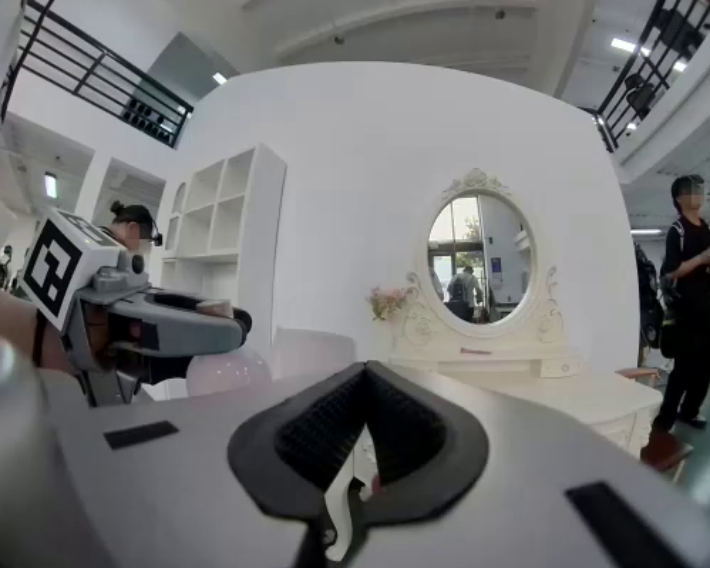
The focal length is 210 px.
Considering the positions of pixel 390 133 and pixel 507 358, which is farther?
pixel 390 133

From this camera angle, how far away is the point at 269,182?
115.6 centimetres

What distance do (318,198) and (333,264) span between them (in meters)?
0.399

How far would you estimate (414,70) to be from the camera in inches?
37.63

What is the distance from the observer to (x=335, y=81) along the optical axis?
118.7 cm

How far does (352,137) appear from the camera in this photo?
1.079 meters

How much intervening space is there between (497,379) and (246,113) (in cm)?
268.2

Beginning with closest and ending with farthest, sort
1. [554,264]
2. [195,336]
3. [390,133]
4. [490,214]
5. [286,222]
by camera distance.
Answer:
1. [195,336]
2. [554,264]
3. [490,214]
4. [390,133]
5. [286,222]

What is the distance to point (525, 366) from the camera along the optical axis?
26.86 inches

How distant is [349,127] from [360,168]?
0.339m

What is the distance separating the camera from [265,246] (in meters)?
1.167

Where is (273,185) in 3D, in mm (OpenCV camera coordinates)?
(-506, -592, 1193)

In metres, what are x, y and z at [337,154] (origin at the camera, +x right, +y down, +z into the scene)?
(-0.106, -0.749, 1.111)

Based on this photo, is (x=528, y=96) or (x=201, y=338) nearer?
(x=201, y=338)

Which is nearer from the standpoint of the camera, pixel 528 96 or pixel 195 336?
pixel 195 336

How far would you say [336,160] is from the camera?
1.112 m

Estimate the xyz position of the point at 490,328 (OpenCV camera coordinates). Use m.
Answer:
(0.537, 0.188, 0.773)

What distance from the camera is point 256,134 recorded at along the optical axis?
1.444 m

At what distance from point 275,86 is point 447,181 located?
191.6 centimetres

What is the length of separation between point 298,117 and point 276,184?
0.606 meters

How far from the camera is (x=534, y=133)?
706mm

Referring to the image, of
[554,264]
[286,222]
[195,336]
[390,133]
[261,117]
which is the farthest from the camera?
[261,117]

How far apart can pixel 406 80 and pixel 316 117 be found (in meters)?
0.650
